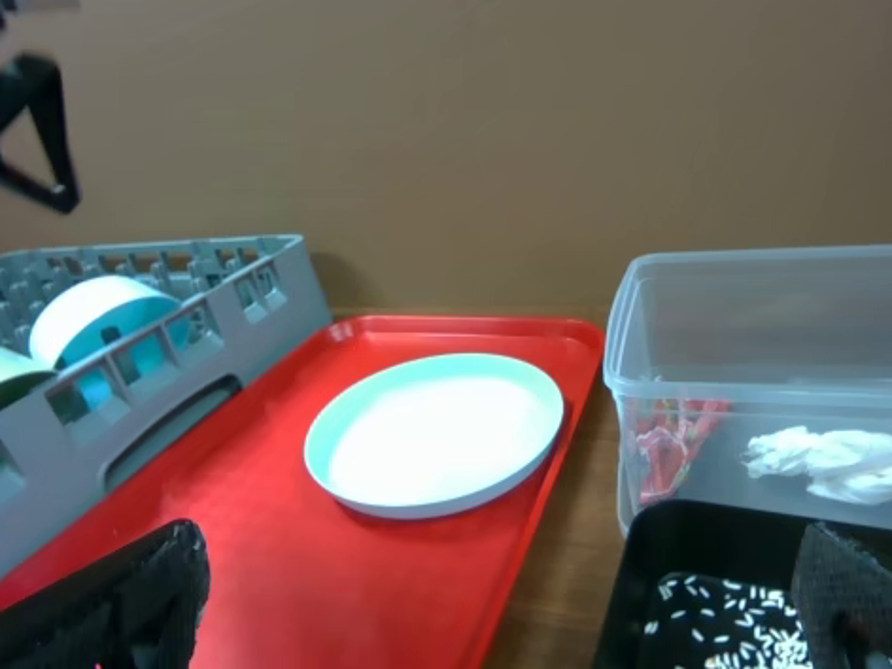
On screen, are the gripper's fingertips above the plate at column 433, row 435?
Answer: No.
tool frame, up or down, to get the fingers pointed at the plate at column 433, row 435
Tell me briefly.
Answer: Move the gripper down.
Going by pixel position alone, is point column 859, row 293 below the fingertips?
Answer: No.
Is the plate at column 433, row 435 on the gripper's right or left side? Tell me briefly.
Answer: Left, no doubt.
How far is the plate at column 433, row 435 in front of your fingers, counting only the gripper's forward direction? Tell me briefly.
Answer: 30.7 cm ahead.
